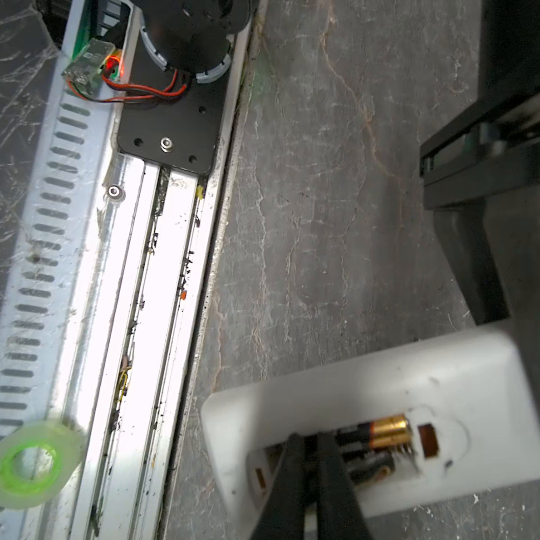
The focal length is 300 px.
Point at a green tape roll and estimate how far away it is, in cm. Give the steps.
Position in the image: (15, 492)
Edge pixels: (5, 437), (59, 491)
Span in pixels = √((59 - 5)² + (491 - 437)²) = 76 px
Physical span ≈ 5.0 cm
Depth = focal length × physical span / span in pixels = 300 × 5.0 / 76 = 19.7 cm
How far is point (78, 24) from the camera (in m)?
0.235
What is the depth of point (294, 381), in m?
0.093
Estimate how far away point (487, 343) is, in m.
0.084
